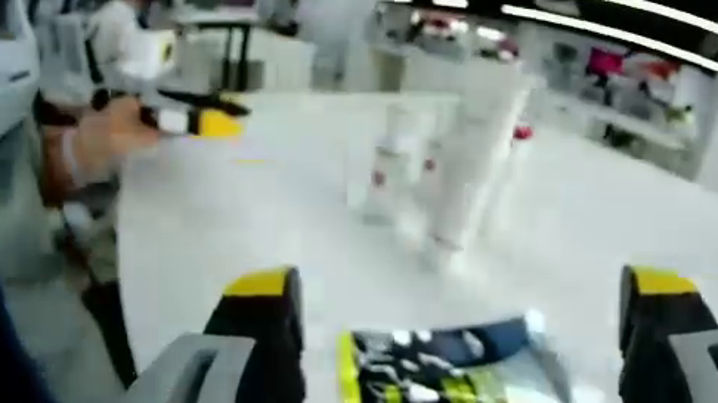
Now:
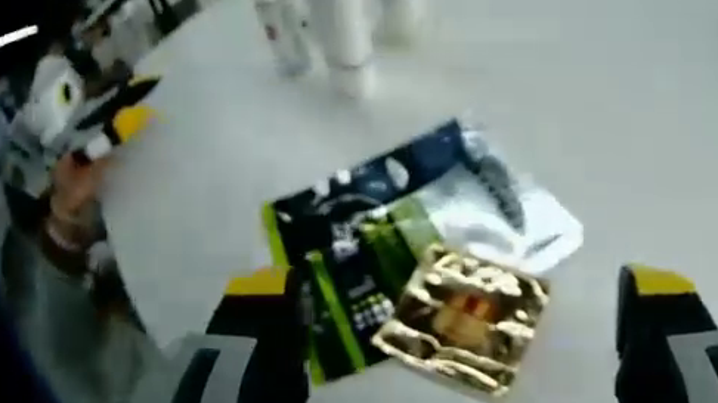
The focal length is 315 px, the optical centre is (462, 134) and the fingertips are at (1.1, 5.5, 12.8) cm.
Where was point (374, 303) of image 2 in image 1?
out of view
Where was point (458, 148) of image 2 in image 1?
[524, 338]
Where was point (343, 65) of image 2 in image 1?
[442, 240]
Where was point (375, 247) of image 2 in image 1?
[449, 398]
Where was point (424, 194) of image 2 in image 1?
[495, 368]
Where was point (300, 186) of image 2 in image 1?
[380, 327]
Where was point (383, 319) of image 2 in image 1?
out of view
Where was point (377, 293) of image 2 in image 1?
out of view
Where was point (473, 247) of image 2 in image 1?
out of view
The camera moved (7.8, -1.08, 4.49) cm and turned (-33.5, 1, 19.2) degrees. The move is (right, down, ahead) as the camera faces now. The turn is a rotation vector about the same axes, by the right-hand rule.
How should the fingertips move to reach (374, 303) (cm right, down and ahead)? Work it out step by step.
In image 1: out of view, so can't triangulate
Estimated depth ≈ 14.2 cm
Right of the camera ≈ -4.6 cm
Down from the camera ≈ 8.8 cm
From the fingertips = (right, down, depth) - fingertips = (-4.6, 8.8, 14.2) - (1.1, 5.5, 12.8) = (-5.7, 3.3, 1.4) cm
Would closing now pinch that exact spot? no
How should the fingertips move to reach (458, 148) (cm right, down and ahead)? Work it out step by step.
In image 1: (524, 338)
Lens distortion: too large to triangulate
Estimated depth ≈ 22.1 cm
Right of the camera = (x - centre x) × depth / focal length = (458 - 462) × 22.1 / 315 = -0.3 cm
Down from the camera = (y - centre y) × depth / focal length = (148 - 134) × 22.1 / 315 = 1.0 cm
From the fingertips = (right, down, depth) - fingertips = (-0.3, 1.0, 22.1) - (1.1, 5.5, 12.8) = (-1.4, -4.5, 9.3) cm
Would closing now pinch that exact spot? no
